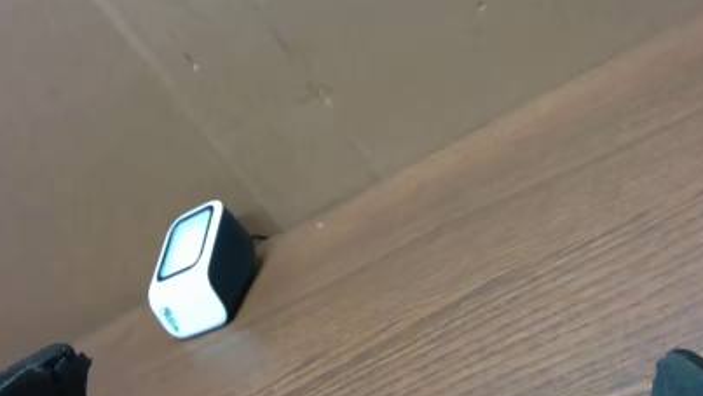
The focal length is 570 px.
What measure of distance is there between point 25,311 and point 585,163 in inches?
32.48

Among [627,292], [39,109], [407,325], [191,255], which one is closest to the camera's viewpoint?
[627,292]

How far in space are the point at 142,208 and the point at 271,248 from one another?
0.606 feet

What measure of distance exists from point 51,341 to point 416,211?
66.2 cm

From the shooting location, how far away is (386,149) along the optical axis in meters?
0.648

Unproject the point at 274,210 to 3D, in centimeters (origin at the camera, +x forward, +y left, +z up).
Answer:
(71.4, 9.4, -1.4)

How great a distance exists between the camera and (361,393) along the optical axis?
15.40 inches

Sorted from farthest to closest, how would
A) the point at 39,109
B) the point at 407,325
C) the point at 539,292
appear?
the point at 39,109 > the point at 407,325 > the point at 539,292

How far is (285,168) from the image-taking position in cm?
68.0

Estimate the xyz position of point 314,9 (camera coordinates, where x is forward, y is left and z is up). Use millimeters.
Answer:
(577, 37, 195)

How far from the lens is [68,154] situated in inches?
28.13

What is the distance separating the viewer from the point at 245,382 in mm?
489

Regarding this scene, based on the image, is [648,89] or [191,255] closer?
[648,89]

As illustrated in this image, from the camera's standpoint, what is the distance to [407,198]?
1.921 feet

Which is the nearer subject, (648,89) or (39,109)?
(648,89)

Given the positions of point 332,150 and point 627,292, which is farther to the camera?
point 332,150

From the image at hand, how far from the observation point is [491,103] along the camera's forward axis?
23.67 inches

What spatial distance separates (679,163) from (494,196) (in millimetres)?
152

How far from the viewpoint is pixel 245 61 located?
618 mm

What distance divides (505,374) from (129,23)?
1.711 ft

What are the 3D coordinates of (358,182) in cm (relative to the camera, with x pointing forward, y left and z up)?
(67.5, -0.9, 2.0)

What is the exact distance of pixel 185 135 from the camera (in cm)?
67.6

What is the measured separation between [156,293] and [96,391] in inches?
6.03
